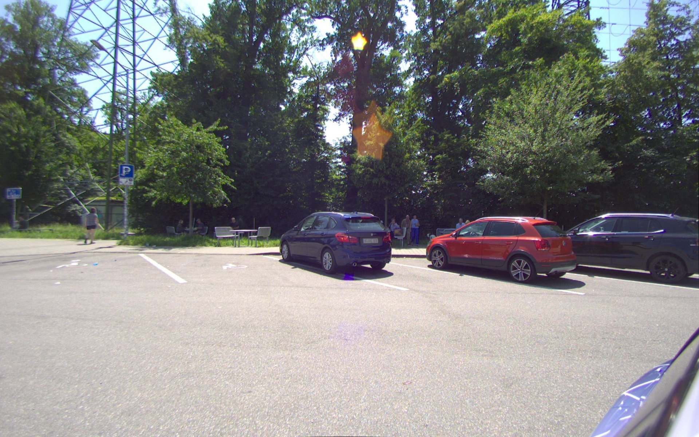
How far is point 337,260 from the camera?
9031 mm

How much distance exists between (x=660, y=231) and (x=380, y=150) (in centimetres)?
1188

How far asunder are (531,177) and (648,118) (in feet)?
31.5

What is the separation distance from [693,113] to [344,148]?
72.7ft

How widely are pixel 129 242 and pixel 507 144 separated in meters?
19.2

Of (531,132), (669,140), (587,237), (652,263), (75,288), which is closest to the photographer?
(75,288)

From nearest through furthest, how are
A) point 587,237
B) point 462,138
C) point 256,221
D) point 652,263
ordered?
point 652,263, point 587,237, point 462,138, point 256,221

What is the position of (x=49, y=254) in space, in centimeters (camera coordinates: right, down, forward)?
(-1062, 140, 1300)

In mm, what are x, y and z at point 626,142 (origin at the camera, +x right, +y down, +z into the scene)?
(15676, -3835, 20134)

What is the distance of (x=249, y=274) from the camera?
8.93 m

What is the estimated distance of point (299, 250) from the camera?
423 inches

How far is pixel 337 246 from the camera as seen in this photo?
29.4 ft

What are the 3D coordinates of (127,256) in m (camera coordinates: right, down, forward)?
(-7.49, 1.41, 12.46)

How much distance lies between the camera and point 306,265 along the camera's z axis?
10544mm

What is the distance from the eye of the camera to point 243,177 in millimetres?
26131

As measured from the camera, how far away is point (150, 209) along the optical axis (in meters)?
30.4

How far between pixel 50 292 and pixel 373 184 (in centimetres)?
1391

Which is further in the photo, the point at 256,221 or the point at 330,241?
the point at 256,221

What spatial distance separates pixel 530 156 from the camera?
1642 cm

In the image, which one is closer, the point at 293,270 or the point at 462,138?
the point at 293,270

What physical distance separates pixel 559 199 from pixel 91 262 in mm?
22727

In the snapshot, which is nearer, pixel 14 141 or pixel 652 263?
pixel 652 263

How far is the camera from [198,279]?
8171 mm
